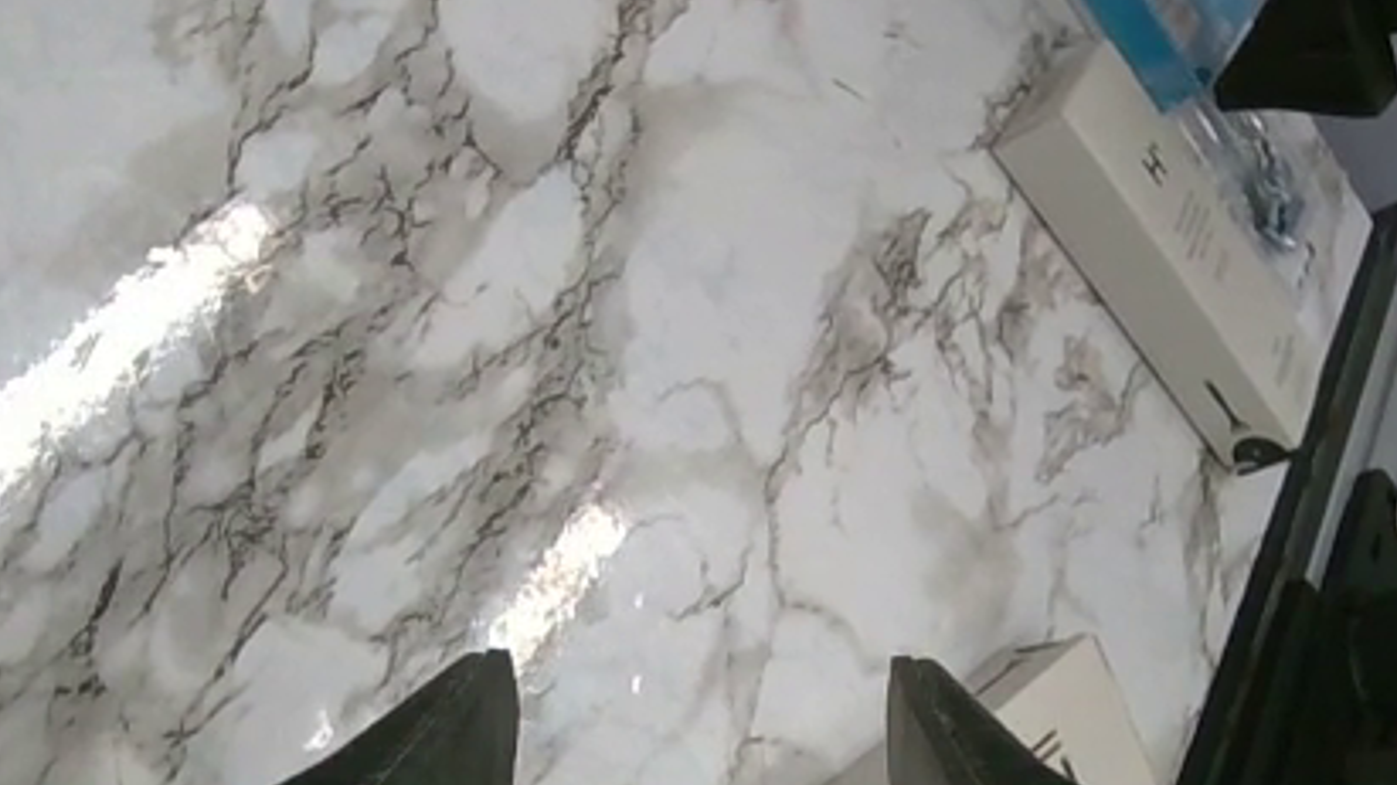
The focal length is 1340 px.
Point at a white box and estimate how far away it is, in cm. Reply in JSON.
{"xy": [1113, 178], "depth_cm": 47.2}
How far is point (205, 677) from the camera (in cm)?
27.1
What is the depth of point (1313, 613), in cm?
55.5
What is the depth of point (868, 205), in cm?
43.6
